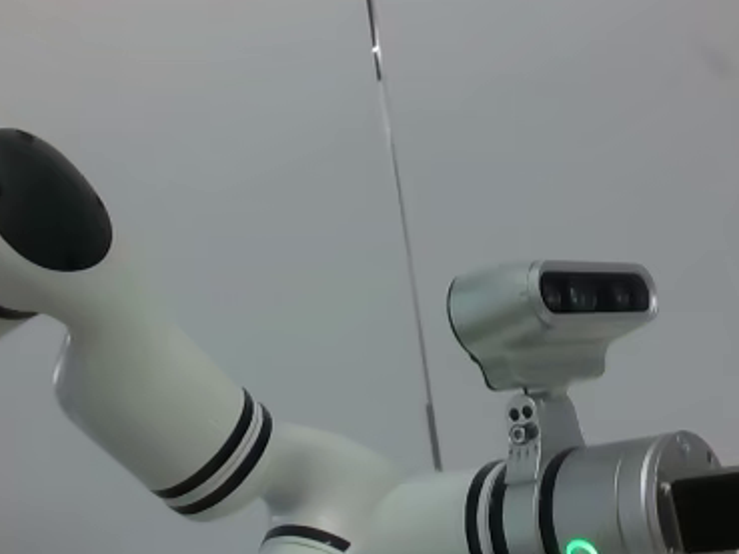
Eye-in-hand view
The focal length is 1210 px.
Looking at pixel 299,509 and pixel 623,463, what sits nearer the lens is pixel 623,463.
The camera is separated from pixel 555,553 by 48.2 cm.
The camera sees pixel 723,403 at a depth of 85.2 cm.
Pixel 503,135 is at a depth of 85.4 cm.
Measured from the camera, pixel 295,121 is 84.3 cm away.
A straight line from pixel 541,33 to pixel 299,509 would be 44.1 cm long.
